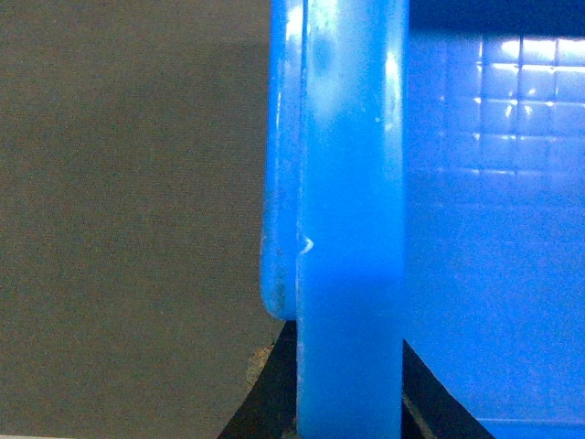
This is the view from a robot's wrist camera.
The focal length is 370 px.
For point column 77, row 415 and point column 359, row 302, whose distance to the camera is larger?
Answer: Point column 77, row 415
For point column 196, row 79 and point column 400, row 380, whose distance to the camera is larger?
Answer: Point column 196, row 79
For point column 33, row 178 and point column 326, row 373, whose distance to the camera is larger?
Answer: Point column 33, row 178
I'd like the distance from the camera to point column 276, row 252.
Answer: 0.08 m
